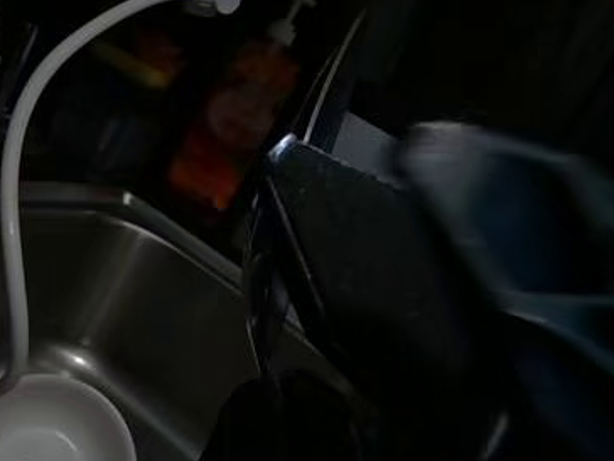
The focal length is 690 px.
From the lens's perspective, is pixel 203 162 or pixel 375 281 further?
pixel 203 162

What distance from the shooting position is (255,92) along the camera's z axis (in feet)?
2.505

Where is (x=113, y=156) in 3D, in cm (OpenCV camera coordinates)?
(-20.7, -8.0, 71.5)

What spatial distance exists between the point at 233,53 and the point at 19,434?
455 millimetres

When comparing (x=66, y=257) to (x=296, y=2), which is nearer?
(x=66, y=257)

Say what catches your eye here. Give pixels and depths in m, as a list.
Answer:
- white bowl [41, 448]: 0.522 m

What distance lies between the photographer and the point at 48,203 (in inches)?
23.14

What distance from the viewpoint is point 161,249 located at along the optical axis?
0.687 m

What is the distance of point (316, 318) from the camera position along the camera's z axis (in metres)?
0.080

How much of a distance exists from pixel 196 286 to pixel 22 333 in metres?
0.317

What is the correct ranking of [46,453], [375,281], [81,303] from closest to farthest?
[375,281], [46,453], [81,303]

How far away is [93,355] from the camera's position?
67.6cm

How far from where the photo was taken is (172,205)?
2.455ft

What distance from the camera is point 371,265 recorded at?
80 mm

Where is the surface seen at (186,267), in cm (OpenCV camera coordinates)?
(-12.4, 3.8, 68.9)

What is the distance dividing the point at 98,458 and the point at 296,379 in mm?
519

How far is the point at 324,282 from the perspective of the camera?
0.080 meters

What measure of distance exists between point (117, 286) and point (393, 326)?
24.69 inches
